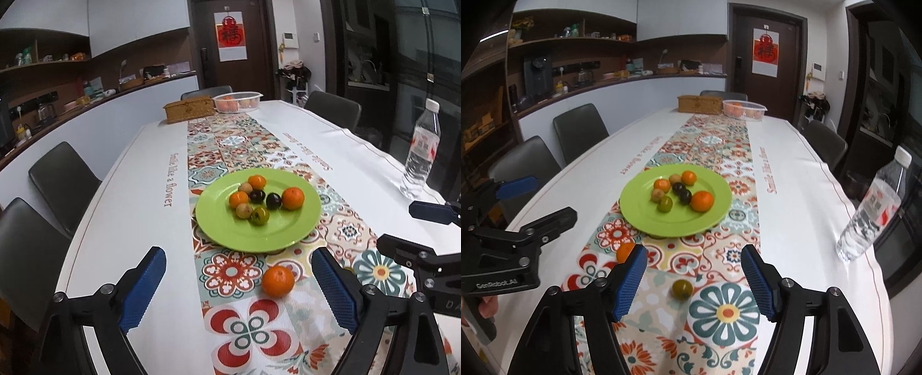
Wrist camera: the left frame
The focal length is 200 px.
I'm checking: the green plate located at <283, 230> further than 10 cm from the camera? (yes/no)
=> yes
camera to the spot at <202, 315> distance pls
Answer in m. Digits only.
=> 0.205
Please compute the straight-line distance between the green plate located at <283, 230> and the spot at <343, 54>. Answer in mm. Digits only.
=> 2045
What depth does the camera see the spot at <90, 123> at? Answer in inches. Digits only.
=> 46.0
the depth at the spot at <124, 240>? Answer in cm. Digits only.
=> 32.8
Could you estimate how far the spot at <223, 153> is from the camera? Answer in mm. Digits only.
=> 567
